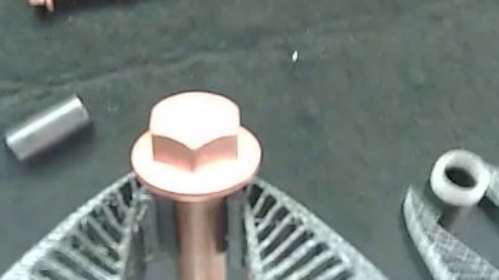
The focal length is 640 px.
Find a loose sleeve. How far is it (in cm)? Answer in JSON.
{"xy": [47, 127], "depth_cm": 27.2}
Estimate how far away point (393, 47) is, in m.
0.318
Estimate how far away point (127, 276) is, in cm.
10.1
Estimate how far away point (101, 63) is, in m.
0.293
